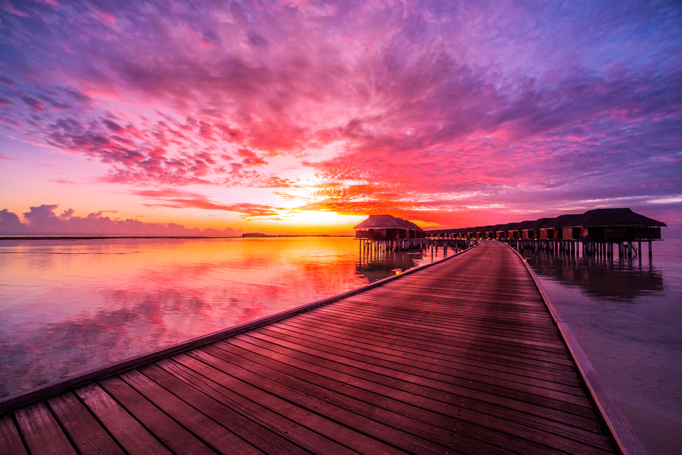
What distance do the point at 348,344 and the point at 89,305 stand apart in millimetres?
16280

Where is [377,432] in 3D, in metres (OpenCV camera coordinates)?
(0.35, 1.96, 2.74)

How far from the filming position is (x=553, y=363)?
416cm

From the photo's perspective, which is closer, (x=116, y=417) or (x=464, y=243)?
(x=116, y=417)

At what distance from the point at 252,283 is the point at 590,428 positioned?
20628mm

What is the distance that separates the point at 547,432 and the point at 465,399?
2.56 feet

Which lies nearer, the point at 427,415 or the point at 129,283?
the point at 427,415

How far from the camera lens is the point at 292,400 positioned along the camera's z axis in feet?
10.8

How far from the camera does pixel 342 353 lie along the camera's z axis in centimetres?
458

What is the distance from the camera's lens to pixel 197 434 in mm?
2732

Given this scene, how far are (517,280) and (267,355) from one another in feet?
37.1

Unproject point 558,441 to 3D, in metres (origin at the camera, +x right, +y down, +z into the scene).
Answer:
(1.97, 1.94, 2.59)

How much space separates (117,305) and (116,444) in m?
15.4

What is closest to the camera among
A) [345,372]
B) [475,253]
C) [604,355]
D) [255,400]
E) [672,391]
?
[255,400]

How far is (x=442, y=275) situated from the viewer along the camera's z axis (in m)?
13.2

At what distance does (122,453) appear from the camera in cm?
251

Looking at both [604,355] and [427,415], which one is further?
[604,355]

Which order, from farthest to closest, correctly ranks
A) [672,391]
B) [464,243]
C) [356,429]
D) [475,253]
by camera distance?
[464,243] > [475,253] > [672,391] > [356,429]

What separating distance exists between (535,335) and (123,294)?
20.8 m

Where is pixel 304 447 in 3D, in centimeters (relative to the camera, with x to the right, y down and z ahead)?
(-33, 197, 255)

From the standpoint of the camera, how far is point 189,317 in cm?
1251

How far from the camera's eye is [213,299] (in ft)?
52.1

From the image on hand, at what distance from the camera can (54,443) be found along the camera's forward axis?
8.63 ft
